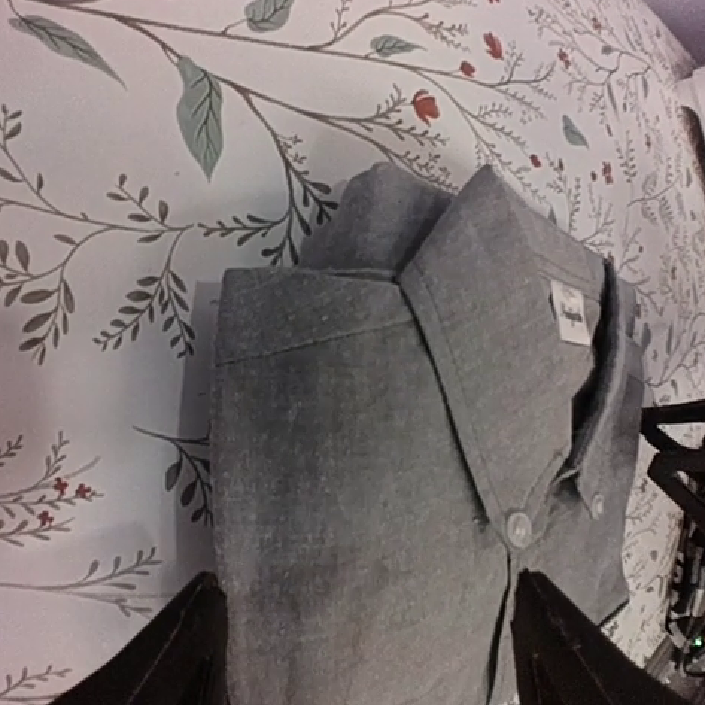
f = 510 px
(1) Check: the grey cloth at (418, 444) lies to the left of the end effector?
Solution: no
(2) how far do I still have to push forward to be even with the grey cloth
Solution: ~48 millimetres
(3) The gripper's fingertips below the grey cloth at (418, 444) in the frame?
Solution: yes
